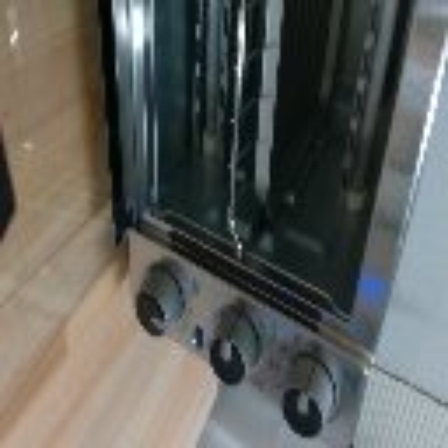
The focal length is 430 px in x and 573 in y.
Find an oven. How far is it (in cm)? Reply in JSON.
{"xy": [260, 211], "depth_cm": 35.3}
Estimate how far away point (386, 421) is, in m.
1.395
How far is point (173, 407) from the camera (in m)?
0.584
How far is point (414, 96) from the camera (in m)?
0.222
